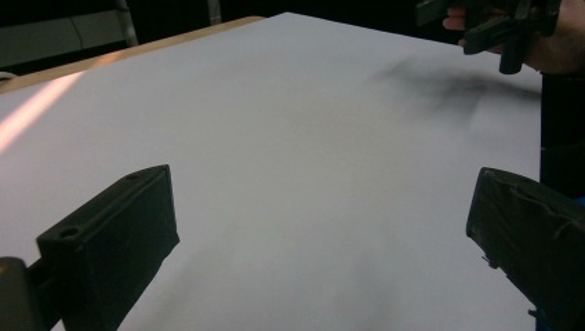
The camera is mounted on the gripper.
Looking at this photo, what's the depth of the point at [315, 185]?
approximately 9.2 inches
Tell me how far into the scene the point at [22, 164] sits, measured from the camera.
approximately 9.3 inches
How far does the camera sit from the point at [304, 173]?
approximately 9.6 inches
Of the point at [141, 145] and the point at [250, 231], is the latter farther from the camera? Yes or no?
no
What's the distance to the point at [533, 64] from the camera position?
approximately 14.9 inches
